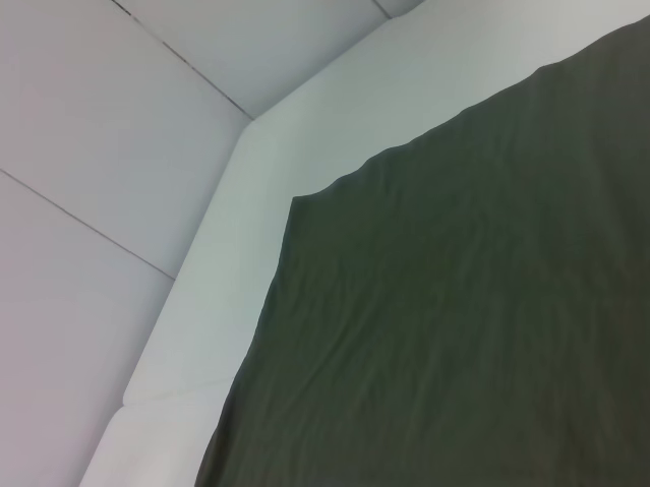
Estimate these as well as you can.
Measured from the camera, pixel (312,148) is 905 mm away.
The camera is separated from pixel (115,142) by 1023 mm.
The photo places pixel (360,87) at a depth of 905 mm.
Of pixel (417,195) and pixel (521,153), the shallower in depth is pixel (521,153).
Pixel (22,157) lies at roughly 920 mm from the camera.
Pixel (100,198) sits 983 mm from the camera.
